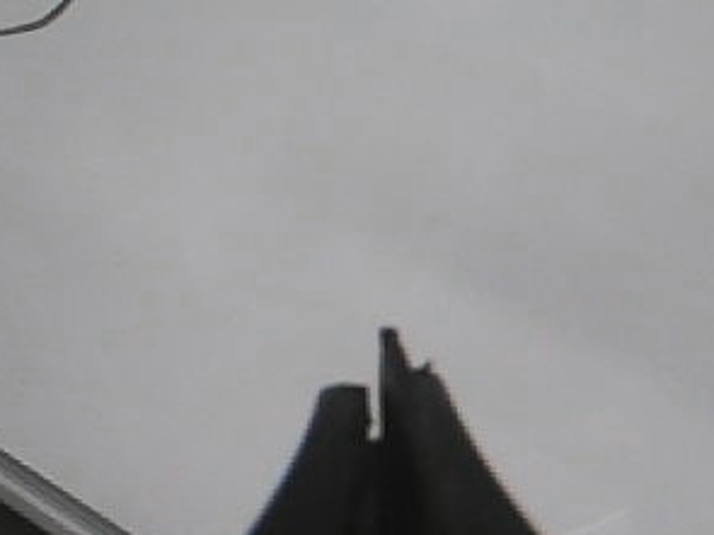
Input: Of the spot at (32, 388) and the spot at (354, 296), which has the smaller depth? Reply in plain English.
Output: Of the spot at (32, 388) and the spot at (354, 296), the one in front from the camera's view is the spot at (354, 296).
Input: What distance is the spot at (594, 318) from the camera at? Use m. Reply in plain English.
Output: The spot at (594, 318) appears at a camera distance of 0.336 m.
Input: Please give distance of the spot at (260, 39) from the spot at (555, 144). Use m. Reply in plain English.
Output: Between the spot at (260, 39) and the spot at (555, 144), the distance is 0.098 m.
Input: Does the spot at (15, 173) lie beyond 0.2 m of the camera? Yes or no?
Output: yes
